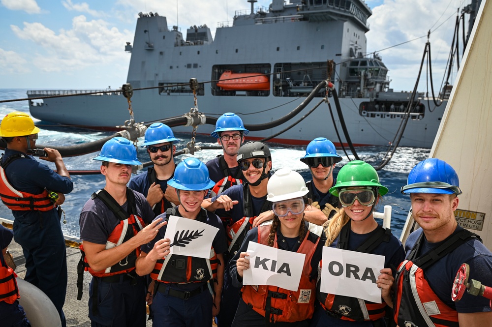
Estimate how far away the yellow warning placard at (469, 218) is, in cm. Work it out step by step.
Edge pixels: (454, 213), (484, 218)
Real span ~ 28.8 cm
Span in the image = sqrt((484 - 454)**2 + (218 - 213)**2) = 30 px
Focal length ~ 310 px
Depth = focal length * real span / span in the image = 310 * 28.8 / 30 = 297.6 cm
